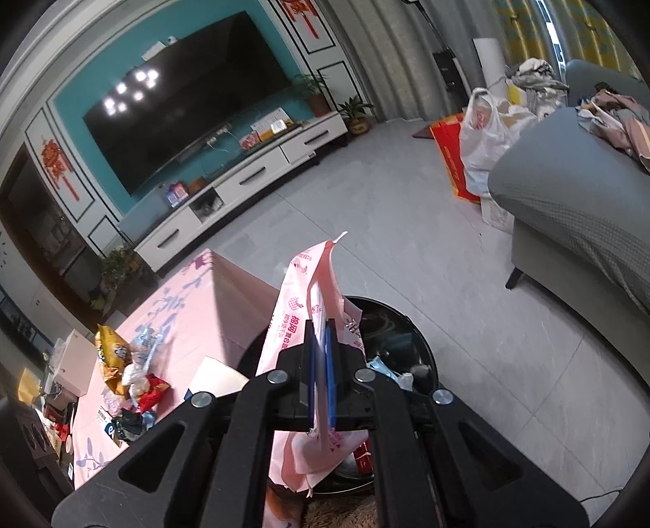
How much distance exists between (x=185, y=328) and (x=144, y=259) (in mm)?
1771

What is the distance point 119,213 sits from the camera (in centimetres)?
166.0

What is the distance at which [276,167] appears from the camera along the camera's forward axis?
1.861 m

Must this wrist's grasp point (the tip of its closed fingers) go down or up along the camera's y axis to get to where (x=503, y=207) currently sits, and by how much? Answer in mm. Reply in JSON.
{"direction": "up", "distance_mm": 153}

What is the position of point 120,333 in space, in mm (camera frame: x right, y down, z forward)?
(-594, 206, 537)

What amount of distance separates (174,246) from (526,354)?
219.1 centimetres

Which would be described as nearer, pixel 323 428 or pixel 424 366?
pixel 323 428

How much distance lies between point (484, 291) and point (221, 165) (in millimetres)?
2070

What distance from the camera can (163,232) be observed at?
5.499 feet

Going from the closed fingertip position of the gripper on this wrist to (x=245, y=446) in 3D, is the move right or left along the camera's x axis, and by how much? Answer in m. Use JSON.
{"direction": "left", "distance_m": 0.020}

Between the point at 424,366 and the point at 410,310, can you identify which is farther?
the point at 410,310

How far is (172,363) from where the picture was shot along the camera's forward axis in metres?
0.348

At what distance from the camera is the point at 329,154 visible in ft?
6.779

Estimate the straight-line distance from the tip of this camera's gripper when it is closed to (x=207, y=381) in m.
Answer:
0.105

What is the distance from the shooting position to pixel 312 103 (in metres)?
1.911

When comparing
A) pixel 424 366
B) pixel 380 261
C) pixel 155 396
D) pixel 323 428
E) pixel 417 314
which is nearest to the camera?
pixel 323 428

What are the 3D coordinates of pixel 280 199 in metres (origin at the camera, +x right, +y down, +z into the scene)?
(-0.306, -0.476, 1.787)

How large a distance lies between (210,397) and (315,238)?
1.171 meters

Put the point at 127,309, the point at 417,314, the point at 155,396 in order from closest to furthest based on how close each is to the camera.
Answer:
1. the point at 155,396
2. the point at 417,314
3. the point at 127,309

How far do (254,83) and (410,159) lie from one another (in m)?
1.453

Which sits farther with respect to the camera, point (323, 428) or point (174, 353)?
point (174, 353)

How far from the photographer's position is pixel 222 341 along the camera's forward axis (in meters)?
0.341

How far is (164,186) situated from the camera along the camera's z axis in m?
1.634

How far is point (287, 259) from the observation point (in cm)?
120.1

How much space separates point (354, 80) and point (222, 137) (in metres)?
1.408

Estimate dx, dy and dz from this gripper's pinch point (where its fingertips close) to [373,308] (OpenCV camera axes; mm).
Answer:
(55, 12, 140)

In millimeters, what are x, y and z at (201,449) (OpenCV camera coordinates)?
(-33, 50, 48)
